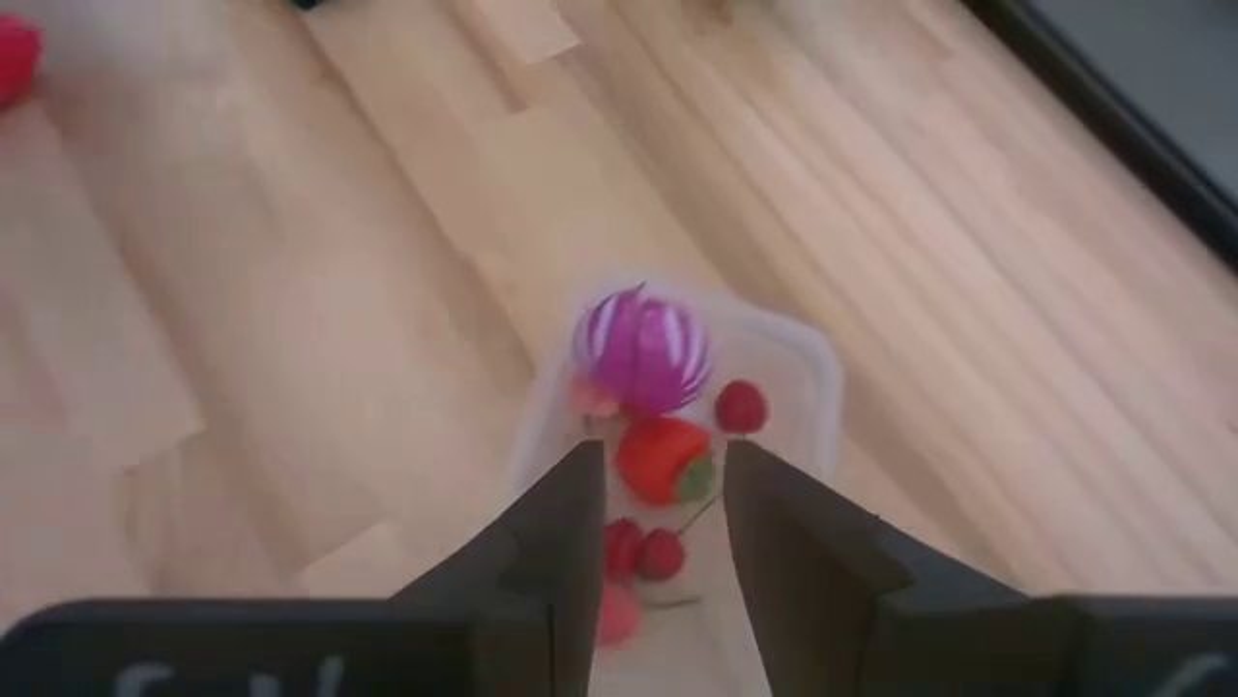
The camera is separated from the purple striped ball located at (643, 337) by 235 mm.
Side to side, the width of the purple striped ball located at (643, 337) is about 54 mm.
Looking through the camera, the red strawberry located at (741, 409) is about 297 mm away.
